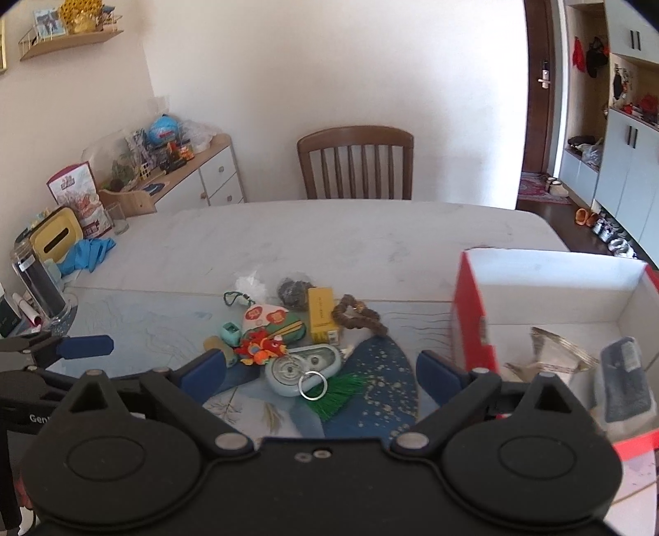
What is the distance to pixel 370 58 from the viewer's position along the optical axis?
0.92 m

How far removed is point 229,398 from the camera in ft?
1.02

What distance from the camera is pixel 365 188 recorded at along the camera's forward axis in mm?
1227

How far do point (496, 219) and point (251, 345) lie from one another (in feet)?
1.62

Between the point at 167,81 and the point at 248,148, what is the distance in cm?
52.9

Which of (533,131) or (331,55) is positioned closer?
(331,55)

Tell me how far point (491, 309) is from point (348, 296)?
174 mm

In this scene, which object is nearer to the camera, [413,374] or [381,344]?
[413,374]

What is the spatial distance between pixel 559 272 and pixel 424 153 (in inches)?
40.42

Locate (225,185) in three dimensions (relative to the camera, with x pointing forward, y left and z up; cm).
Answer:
(119.5, 41.3, 40.5)

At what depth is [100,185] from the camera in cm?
78.9

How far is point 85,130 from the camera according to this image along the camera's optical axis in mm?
753

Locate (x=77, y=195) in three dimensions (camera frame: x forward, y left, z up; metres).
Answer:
(0.626, 0.690, 0.243)

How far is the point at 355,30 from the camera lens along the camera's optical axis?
33.55 inches

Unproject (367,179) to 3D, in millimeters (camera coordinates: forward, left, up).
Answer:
(1202, -177, 420)

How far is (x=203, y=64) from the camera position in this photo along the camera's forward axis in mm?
985

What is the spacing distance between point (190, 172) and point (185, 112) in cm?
46.5

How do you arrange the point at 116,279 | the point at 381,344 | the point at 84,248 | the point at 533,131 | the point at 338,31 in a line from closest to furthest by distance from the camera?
the point at 381,344 < the point at 116,279 < the point at 84,248 < the point at 338,31 < the point at 533,131

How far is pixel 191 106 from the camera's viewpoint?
3.671 ft

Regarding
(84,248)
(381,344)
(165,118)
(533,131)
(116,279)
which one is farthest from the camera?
(533,131)

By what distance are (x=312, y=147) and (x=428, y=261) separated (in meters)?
0.83

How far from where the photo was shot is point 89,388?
2.59 inches
